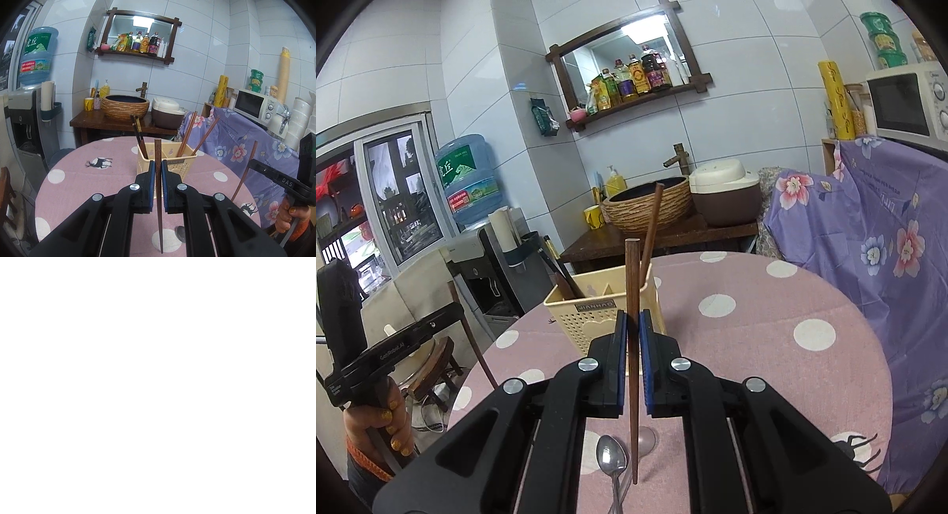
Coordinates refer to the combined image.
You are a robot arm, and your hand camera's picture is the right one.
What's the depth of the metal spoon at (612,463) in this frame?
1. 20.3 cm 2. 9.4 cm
1
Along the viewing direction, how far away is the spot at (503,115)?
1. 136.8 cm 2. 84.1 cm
2
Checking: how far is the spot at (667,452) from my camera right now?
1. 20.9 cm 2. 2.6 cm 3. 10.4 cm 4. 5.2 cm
1
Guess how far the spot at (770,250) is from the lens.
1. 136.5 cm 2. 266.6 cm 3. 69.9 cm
3
